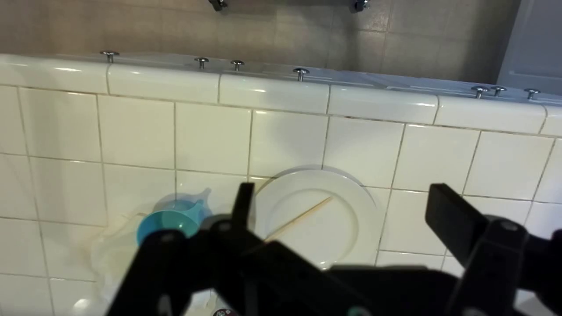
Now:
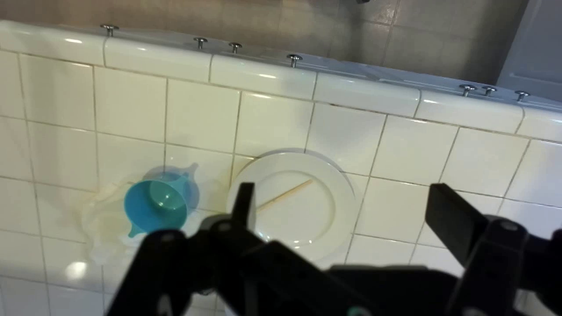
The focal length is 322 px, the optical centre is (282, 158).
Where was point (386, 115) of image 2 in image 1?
[404, 124]
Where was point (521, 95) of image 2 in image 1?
[531, 92]
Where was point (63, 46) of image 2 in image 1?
[65, 76]
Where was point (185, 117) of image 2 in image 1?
[194, 141]
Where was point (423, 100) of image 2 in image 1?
[441, 105]
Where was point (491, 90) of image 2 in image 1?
[500, 90]
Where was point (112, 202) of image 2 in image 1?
[123, 236]
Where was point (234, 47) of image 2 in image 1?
[236, 65]
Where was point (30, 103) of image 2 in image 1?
[31, 138]
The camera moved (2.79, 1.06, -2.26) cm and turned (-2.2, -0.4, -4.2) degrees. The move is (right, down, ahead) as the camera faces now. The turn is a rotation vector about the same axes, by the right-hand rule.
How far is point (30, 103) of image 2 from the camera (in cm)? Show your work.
Same point in image 1: (31, 138)
Lens distortion: small
With the camera's turn undone = (31, 138) rotated by (2.2, 0.4, 4.2) degrees = (36, 107)
Disparity in x = 36 − 30 = 6 px, too small to triangulate
Depth by eye ≈ 50.7 cm
